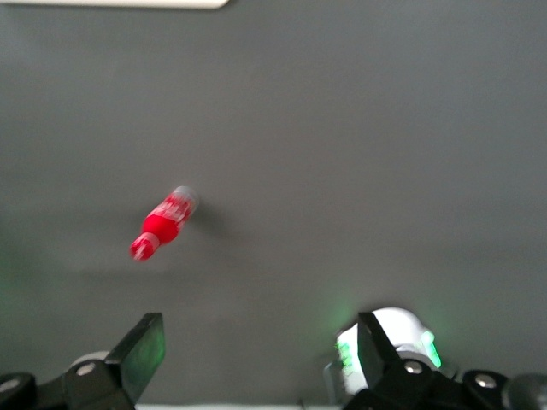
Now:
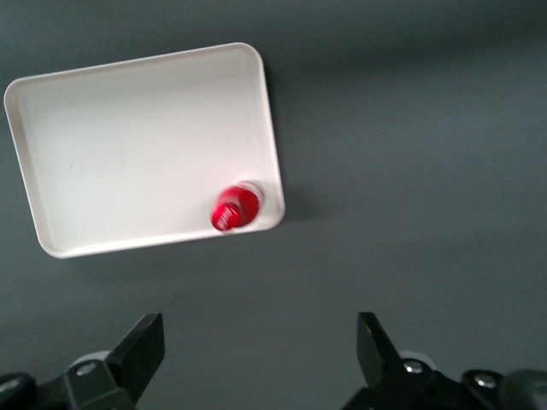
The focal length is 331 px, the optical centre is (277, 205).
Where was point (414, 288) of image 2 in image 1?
[327, 96]
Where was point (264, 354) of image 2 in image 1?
[184, 134]
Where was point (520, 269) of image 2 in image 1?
[422, 97]
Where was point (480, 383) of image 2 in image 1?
on the gripper
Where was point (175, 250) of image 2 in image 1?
[111, 13]
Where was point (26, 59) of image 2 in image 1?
out of view
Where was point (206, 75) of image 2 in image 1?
out of view
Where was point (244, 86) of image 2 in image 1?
out of view
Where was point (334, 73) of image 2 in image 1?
out of view
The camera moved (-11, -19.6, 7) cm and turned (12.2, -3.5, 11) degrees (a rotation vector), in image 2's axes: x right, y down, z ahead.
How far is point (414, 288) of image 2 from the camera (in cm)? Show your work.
Same point in image 1: (327, 96)
Lens distortion: small
Corrected for the turn = (327, 96) rotated by (-12.2, 3.5, -11) degrees = (331, 160)
Parallax in y = 160 - 288 = -128 px
Pixels from centre = 160 - 205 = -45 px
Depth = (focal length × move down - pixels from centre × move ahead) / parallax = (331 × (-19.6) - (-45) × 7) / (-128) = (-6487.6 - (-315)) / (-128) = -6172.6 / (-128) = 48.2 cm
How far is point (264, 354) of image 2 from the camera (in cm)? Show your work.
Same point in image 1: (184, 134)
Lens distortion: small
Corrected for the turn = (184, 134) rotated by (-12.2, 3.5, -11) degrees = (202, 222)
Parallax in y = 222 - 354 = -132 px
Pixels from centre = 222 - 205 = 17 px
Depth = (focal length × move down - pixels from centre × move ahead) / parallax = (331 × (-19.6) - 17 × 7) / (-132) = (-6487.6 - 119) / (-132) = -6606.6 / (-132) = 50.1 cm
